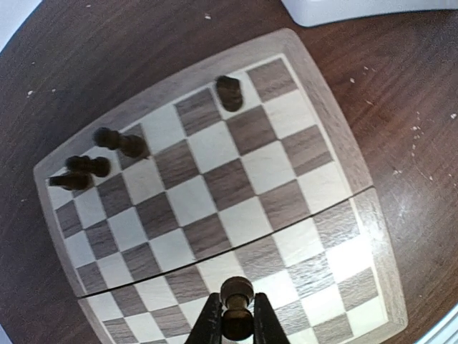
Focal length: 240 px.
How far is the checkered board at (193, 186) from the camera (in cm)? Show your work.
True span ≈ 12.1 cm
Edge pixels: (158, 108), (223, 251)
Apparent span = √((223 - 158)² + (251 - 108)²) = 157 px
Distance = focal length × true span / apparent span = 240 × 12.1 / 157 = 18.5 cm
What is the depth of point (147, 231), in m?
0.18
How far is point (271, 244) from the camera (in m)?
0.17
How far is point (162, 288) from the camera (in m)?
0.18
